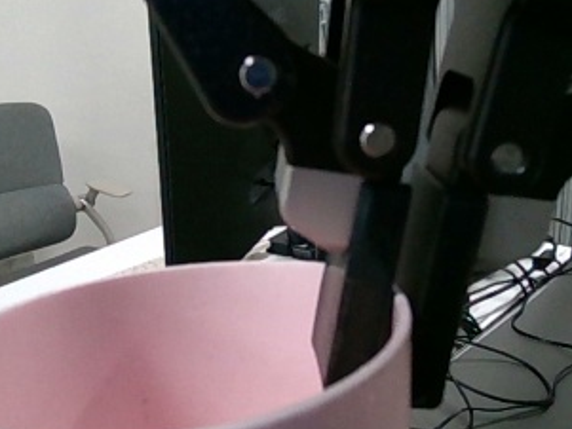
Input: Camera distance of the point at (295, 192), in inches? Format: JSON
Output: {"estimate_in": 4.3}
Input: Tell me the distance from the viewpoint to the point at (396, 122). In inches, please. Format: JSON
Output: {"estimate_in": 4.0}
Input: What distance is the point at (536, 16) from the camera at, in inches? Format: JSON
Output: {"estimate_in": 3.9}
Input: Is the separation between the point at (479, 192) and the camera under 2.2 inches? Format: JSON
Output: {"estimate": false}
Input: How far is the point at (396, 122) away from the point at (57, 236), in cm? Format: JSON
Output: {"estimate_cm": 219.1}
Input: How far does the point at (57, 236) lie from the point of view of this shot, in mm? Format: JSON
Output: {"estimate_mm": 2179}
